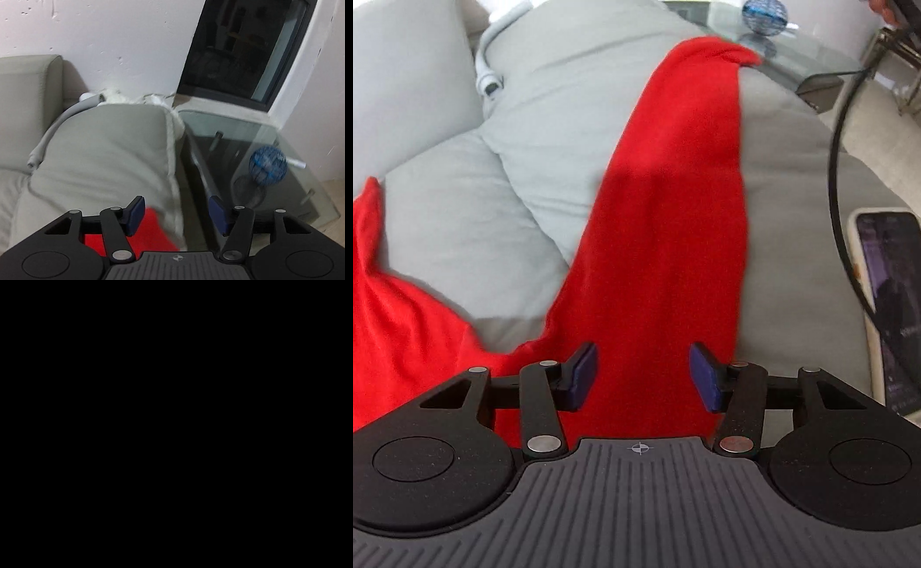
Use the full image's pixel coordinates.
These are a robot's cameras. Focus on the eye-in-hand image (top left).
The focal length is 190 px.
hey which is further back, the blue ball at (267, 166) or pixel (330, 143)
pixel (330, 143)
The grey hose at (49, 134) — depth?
0.365 metres
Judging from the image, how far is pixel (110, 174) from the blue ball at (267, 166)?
0.313 metres
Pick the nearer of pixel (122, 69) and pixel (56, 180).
pixel (56, 180)
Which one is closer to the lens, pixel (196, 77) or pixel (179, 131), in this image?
pixel (179, 131)
